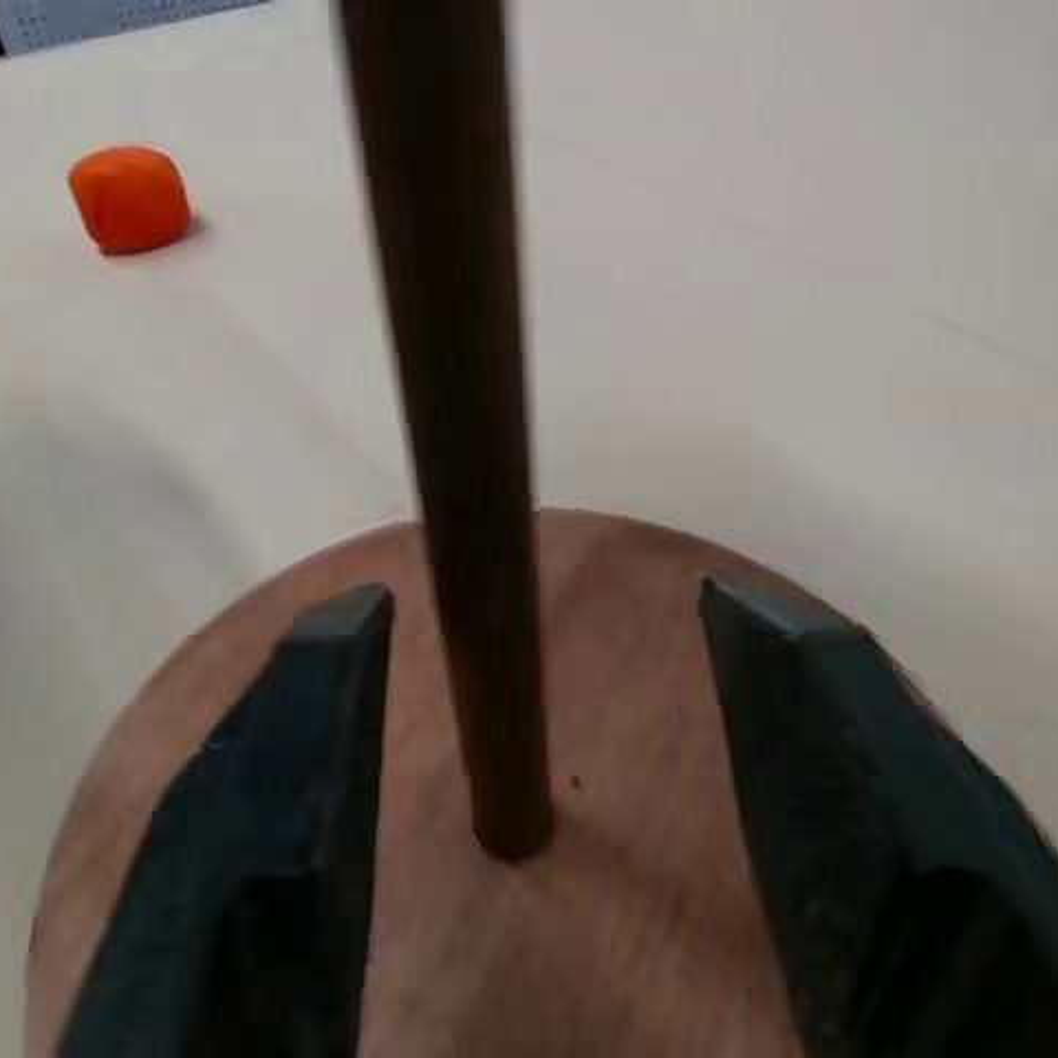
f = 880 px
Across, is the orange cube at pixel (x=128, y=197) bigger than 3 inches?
No.
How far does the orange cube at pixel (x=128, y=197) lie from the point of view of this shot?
Roughly 32.1 centimetres from the viewpoint.
